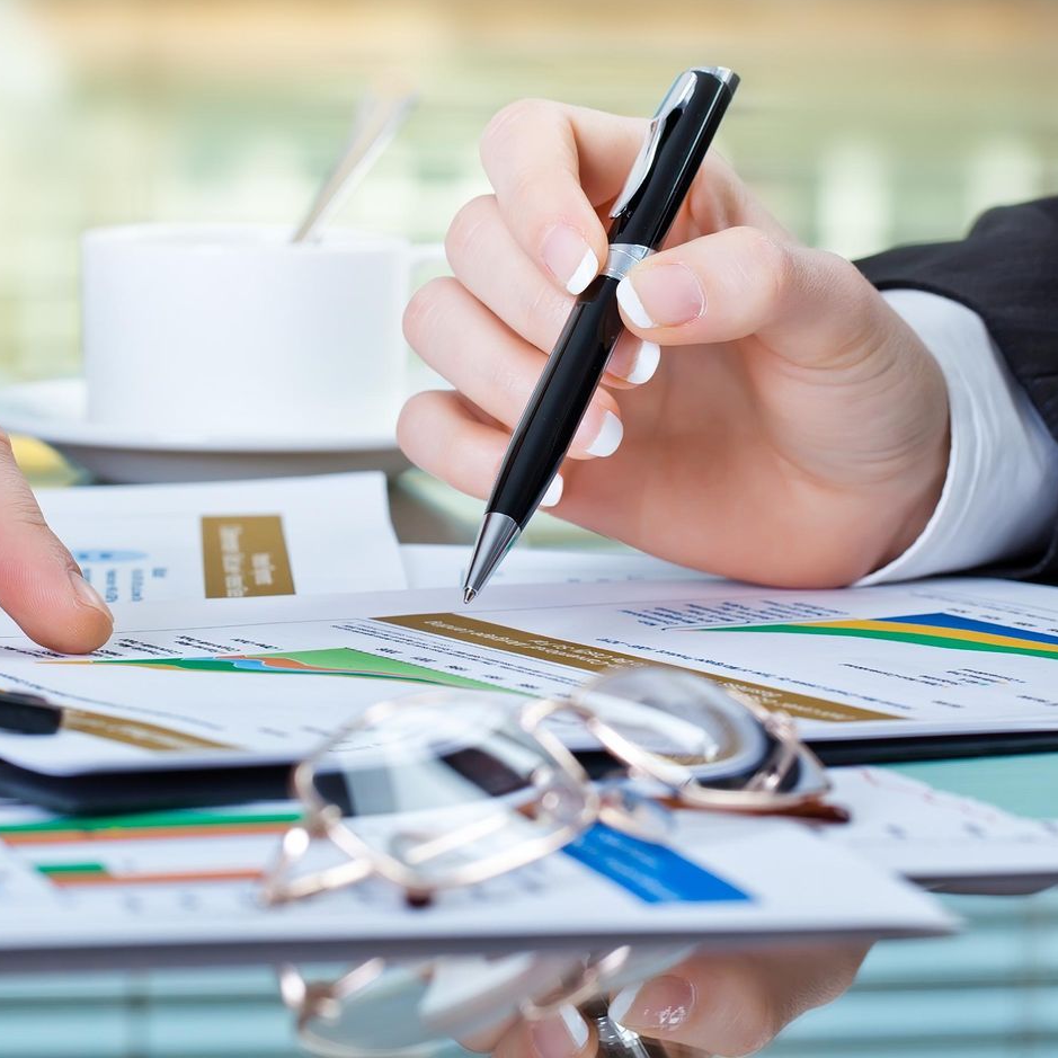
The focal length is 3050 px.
1. Identify the one closer to the camera: the black ballpoint pen or the saucer.
the black ballpoint pen
2. I'd like the distance from the camera to the white coffee cup. [cm]
91.2 cm
3. Is the distance from the camera to point (442, 330) smaller than the distance from the camera to point (522, 820)? Reply YES or NO.
NO
4. Point (888, 400) or point (114, 405), which one's closer?
point (888, 400)
5. So how far is the black ballpoint pen seen at (599, 312) from the white coffee cup seen at (245, 332)? [cm]
24.6 cm
